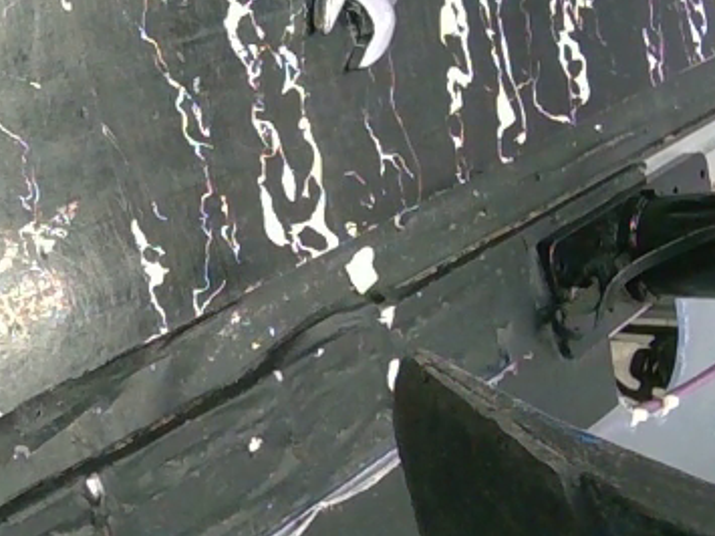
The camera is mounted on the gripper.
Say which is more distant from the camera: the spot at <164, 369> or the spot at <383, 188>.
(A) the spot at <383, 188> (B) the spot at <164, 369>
(A) the spot at <383, 188>
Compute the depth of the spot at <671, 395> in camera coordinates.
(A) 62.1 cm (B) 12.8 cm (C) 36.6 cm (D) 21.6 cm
(A) 62.1 cm
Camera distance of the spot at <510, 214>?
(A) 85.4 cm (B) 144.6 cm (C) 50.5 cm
(C) 50.5 cm
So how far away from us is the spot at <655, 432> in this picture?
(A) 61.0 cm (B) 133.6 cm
(A) 61.0 cm
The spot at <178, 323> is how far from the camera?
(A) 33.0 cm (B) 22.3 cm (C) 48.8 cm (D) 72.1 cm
(A) 33.0 cm
